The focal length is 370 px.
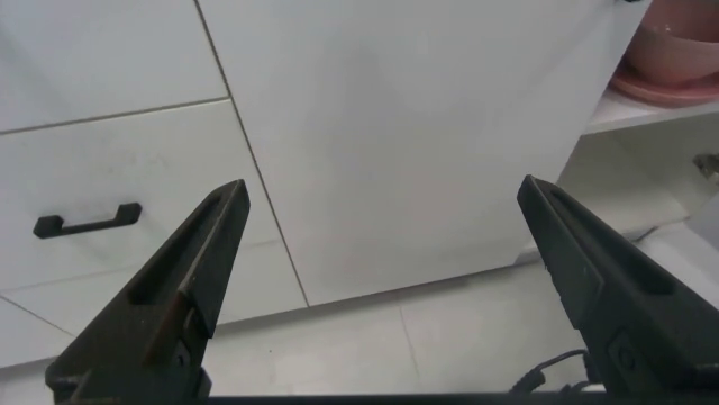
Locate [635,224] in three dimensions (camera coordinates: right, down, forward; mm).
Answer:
(541, 34, 703)

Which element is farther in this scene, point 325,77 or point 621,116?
point 621,116

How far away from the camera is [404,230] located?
521 millimetres

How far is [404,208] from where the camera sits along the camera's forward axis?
0.483m

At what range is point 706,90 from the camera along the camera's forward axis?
465 millimetres

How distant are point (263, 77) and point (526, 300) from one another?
68.0 cm

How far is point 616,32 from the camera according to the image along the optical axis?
34.4 cm

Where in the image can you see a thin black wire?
(566, 354)

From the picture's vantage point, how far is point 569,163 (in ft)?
2.607

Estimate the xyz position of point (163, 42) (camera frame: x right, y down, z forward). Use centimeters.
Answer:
(-14.0, -12.0, 26.7)

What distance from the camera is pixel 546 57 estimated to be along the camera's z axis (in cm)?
34.7

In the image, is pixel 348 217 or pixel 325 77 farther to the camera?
pixel 348 217

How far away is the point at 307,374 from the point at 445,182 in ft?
1.461

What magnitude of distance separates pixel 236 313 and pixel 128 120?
0.393m

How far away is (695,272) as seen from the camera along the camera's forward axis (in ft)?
2.528

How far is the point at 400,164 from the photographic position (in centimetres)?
41.6

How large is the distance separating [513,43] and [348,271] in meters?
0.385

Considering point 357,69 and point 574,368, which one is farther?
point 574,368
